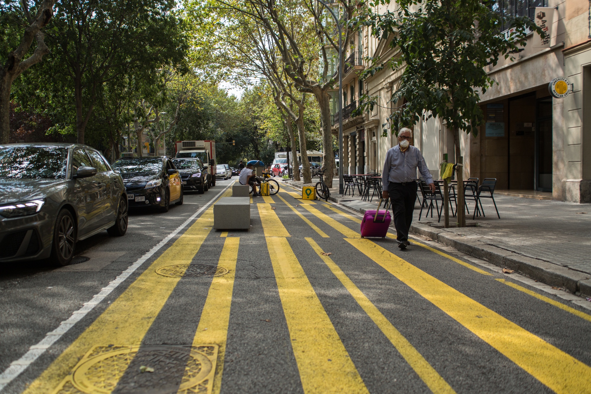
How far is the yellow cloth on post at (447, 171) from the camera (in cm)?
928.9
